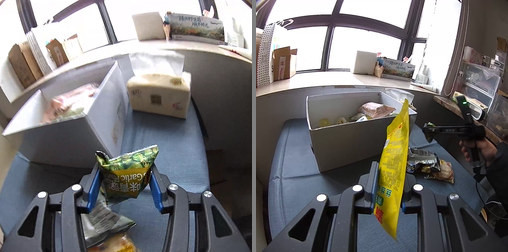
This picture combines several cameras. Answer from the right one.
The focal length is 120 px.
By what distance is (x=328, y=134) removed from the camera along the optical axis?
0.211 meters

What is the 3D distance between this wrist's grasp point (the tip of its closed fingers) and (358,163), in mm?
186

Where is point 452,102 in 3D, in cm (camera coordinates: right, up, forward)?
(46.2, 16.0, 68.5)

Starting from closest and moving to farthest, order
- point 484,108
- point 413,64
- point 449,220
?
point 449,220 → point 484,108 → point 413,64

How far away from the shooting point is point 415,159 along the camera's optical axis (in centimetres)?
30.5

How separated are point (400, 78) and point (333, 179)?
87.8 cm

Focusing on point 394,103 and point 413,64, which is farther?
point 413,64

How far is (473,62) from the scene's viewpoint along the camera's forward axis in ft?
1.971

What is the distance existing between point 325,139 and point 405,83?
748 mm

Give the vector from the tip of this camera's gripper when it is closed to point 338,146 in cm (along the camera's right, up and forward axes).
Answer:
(-9.7, 0.1, 11.1)

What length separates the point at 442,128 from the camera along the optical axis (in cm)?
27.2

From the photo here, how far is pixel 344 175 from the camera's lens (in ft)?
0.831

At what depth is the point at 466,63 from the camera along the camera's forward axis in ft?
2.097

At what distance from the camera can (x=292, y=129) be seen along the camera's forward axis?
35.2cm

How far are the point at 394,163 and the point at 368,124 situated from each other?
17.4 centimetres

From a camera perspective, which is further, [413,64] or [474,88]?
[413,64]

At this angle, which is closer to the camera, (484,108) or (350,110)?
(350,110)

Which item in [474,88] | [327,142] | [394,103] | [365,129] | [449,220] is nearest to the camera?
[449,220]

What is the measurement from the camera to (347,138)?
24.2 centimetres

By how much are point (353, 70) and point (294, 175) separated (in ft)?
2.544

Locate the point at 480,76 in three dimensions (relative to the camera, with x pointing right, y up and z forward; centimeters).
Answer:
(71.1, 38.6, 60.0)

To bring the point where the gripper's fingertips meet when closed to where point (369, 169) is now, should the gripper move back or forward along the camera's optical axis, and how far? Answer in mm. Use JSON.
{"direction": "forward", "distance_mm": 155}

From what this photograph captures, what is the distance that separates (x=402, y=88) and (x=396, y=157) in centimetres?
57.4

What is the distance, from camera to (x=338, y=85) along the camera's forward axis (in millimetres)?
452

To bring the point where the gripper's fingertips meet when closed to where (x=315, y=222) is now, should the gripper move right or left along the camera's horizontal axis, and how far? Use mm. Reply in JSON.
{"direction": "left", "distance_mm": 42}

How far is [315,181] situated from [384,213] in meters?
0.216

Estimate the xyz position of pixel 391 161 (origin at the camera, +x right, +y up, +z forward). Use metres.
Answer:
(0.008, -0.028, 0.092)
